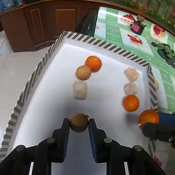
<question>So how far away from us is the small brown round fruit @ (79, 125) in this picture?
(a) 2 in (b) 4 in</question>
<answer>(b)</answer>
<question>what's the real distance the wooden counter @ (47, 21) to the small brown round fruit @ (79, 125)
(a) 102 in (b) 55 in</question>
<answer>(b)</answer>
<question>Please tell me the depth of the wooden counter @ (47, 21) as seen from the camera.
(a) 118 in (b) 56 in (c) 81 in (d) 39 in</question>
<answer>(d)</answer>
<question>How wide should I open the fingers to get around the tan round fruit @ (83, 72)?</question>
<answer>1 in</answer>
